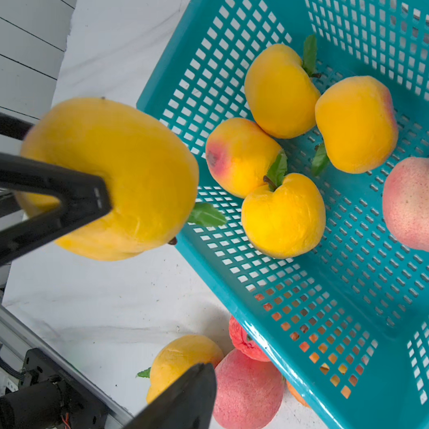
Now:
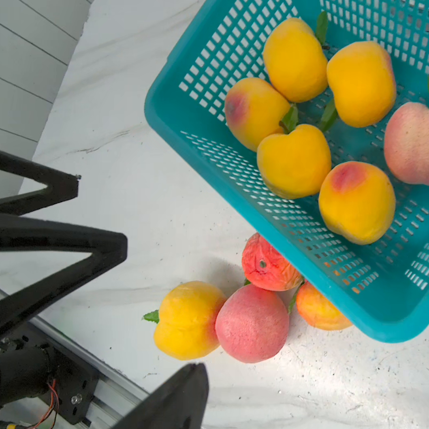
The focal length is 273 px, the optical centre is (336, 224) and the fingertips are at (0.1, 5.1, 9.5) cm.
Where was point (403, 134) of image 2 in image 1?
[402, 203]
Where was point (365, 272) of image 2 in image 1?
[364, 341]
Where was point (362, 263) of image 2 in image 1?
[361, 329]
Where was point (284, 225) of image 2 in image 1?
[267, 305]
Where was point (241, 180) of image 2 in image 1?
[222, 247]
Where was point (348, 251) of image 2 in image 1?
[346, 315]
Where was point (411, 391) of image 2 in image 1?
out of view
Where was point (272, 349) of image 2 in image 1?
[265, 420]
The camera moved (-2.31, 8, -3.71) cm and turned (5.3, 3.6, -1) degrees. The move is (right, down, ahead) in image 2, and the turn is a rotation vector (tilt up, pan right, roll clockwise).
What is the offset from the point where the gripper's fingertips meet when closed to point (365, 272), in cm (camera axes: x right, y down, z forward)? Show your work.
Same point in image 1: (364, 341)
Lens distortion: small
Corrected for the turn = (364, 341) rotated by (-5.3, -3.6, 1) degrees = (345, 372)
Parallax in y = 372 - 272 = 100 px
Pixels from centre = 372 - 224 = 148 px
Depth = (focal length * move down - pixels from centre * move ahead) / parallax = (273 * 8 - 148 * (-3.71)) / 100 = (2184 - (-549.08)) / 100 = 2733.08 / 100 = 27.3 cm
Right of the camera ≈ 2.9 cm
Down from the camera ≈ 4.5 cm
From the fingertips = (right, down, depth) - fingertips = (2.9, 4.5, 27.3) - (0.1, 5.1, 9.5) = (2.8, -0.6, 17.8) cm
If I closed now, would that point be between the fingertips? no
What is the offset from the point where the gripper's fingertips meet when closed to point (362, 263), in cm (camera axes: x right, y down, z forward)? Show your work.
Same point in image 1: (361, 329)
Lens distortion: small
Corrected for the turn = (361, 329) rotated by (-5.3, -3.6, 1) degrees = (342, 359)
Parallax in y = 359 - 263 = 96 px
Pixels from centre = 359 - 224 = 135 px
Depth = (focal length * move down - pixels from centre * move ahead) / parallax = (273 * 8 - 135 * (-3.71)) / 96 = (2184 - (-500.85)) / 96 = 2684.85 / 96 = 28.0 cm
Right of the camera ≈ 2.7 cm
Down from the camera ≈ 3.7 cm
From the fingertips = (right, down, depth) - fingertips = (2.7, 3.7, 28.0) - (0.1, 5.1, 9.5) = (2.6, -1.4, 18.5) cm
If I closed now, would that point be between the fingertips? no
